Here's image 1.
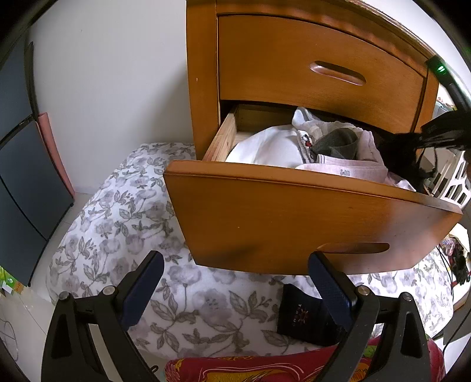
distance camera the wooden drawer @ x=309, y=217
13.5 cm
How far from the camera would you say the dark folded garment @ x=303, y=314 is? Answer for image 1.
25.4 cm
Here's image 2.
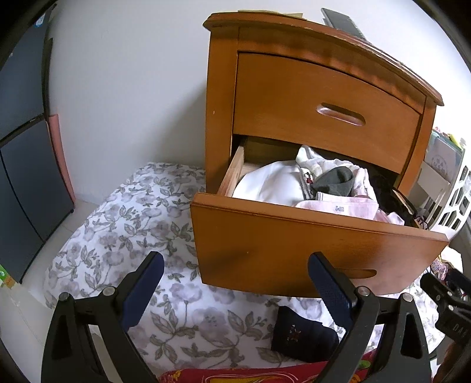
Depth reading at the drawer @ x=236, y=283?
22.3 cm
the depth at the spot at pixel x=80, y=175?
101.2 cm
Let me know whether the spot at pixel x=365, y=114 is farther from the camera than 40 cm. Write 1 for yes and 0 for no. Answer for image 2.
0
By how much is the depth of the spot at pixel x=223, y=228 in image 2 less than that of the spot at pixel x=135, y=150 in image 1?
52.7 cm
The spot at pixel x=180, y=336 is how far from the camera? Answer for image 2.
26.1 cm
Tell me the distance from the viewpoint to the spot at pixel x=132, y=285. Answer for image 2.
7.1 cm
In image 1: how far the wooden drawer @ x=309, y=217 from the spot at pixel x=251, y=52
24.2 cm
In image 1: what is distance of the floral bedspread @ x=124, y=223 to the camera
41.6 cm
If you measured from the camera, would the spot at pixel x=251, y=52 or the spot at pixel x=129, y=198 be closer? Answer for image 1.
the spot at pixel x=251, y=52
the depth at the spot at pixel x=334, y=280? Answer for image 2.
7.7 cm
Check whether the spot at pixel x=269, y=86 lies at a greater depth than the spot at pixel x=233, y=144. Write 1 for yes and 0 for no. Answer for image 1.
0
